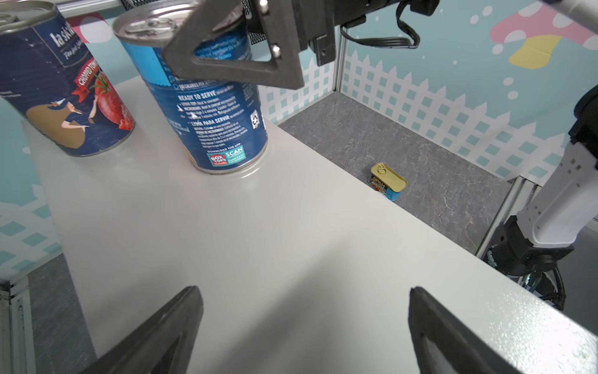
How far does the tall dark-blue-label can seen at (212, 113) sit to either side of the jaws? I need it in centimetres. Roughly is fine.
left: 6
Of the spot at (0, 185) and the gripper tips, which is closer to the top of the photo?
the spot at (0, 185)
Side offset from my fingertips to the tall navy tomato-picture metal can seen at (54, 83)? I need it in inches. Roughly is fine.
left: 8
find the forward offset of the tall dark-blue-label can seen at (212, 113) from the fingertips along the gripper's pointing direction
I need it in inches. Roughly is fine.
4
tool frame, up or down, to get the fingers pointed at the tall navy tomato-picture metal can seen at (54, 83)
up
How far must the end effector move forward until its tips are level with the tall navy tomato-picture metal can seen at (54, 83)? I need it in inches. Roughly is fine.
5
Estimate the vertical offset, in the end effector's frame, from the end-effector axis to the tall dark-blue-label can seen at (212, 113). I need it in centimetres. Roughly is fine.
up: 6
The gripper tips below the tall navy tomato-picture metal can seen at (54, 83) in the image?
yes
